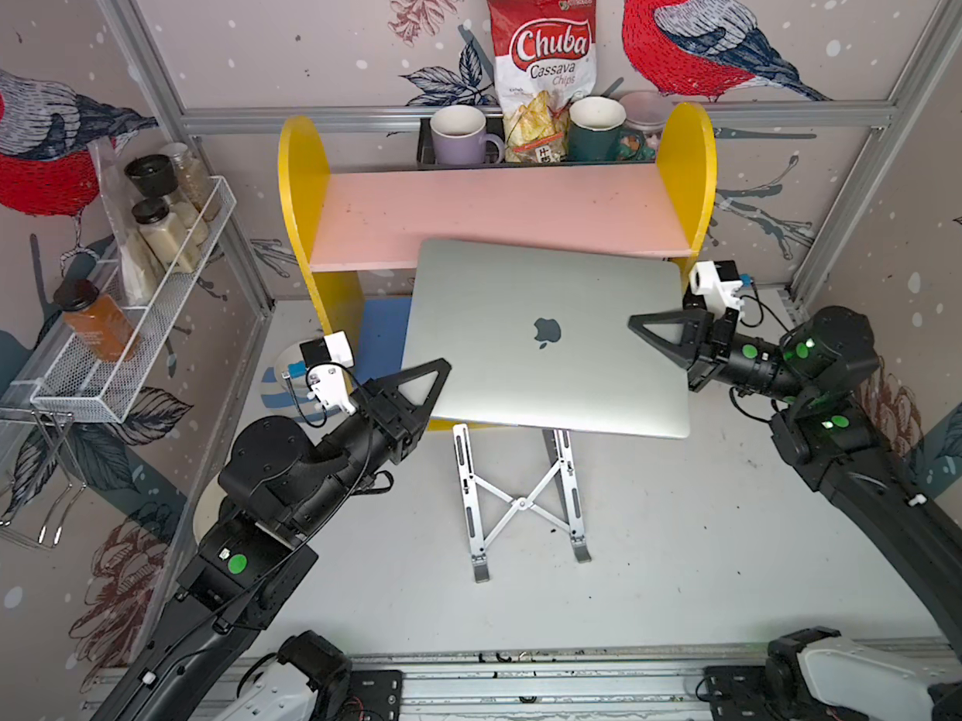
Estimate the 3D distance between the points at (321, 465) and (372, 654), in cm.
48.3
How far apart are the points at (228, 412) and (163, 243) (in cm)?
43.7
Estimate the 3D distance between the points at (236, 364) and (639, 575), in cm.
88.9
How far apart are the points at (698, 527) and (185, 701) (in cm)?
72.8
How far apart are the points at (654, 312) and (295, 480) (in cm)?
40.9
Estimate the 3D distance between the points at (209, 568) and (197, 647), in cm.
5.7
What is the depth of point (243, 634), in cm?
44.7
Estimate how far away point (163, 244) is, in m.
0.780
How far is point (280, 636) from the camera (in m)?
0.685
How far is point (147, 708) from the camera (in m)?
0.413
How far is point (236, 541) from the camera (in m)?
0.470
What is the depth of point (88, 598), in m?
0.761
